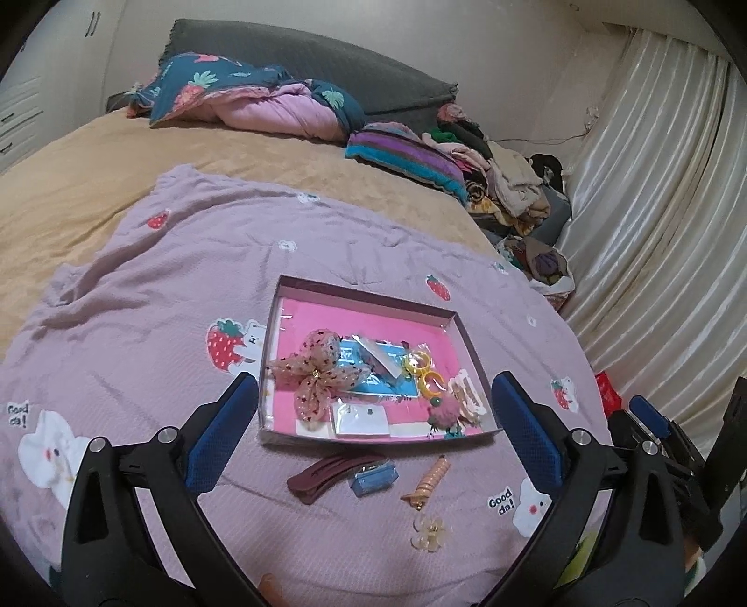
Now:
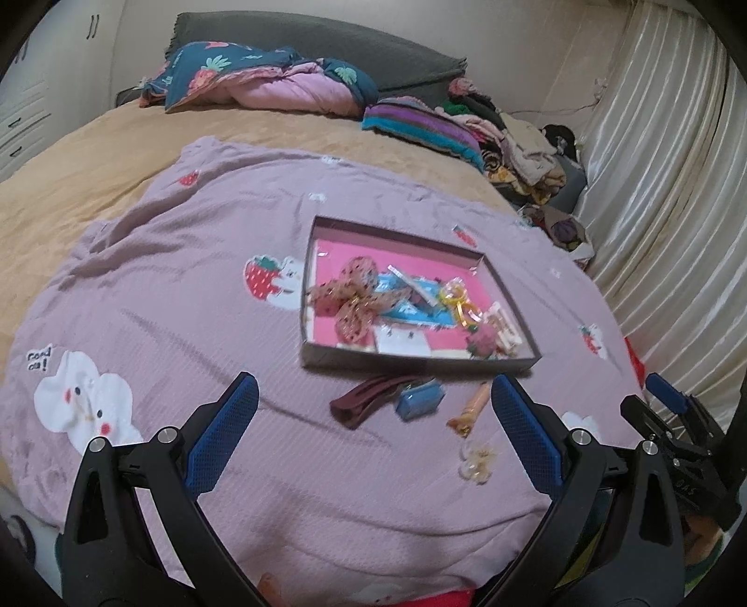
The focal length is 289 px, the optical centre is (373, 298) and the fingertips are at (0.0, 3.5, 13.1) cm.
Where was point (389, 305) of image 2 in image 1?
[348, 383]
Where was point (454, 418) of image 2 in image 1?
[408, 494]
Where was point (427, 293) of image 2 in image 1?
[392, 361]
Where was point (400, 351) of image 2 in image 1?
[358, 430]
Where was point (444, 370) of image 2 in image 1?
[401, 448]
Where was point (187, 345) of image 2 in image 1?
[152, 419]
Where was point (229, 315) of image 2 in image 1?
[191, 386]
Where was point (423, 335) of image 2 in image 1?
[383, 411]
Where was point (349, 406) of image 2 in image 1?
[304, 488]
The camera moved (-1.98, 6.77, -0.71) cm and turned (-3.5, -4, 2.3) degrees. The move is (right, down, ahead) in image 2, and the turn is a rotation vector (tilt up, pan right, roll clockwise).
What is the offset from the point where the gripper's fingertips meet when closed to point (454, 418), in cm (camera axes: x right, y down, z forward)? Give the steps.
In image 1: (408, 494)
Lens distortion: too large to triangulate
Depth by eye: about 26.9 cm
Right of the camera: about 8.3 cm
Down from the camera: about 12.3 cm
Offset = (right, down, depth) - fingertips = (8.3, 12.3, 26.9) - (0.0, 3.5, 13.1) = (8.3, 8.8, 13.8) cm
Would closing now pinch that exact spot? no
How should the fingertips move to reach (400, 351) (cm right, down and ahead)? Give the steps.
In image 1: (358, 430)
Lens distortion: too large to triangulate
Depth by eye: about 30.1 cm
Right of the camera: about 2.9 cm
Down from the camera: about 5.7 cm
Offset = (right, down, depth) - fingertips = (2.9, 5.7, 30.1) - (0.0, 3.5, 13.1) = (2.9, 2.2, 17.0) cm
Would closing now pinch that exact spot? no
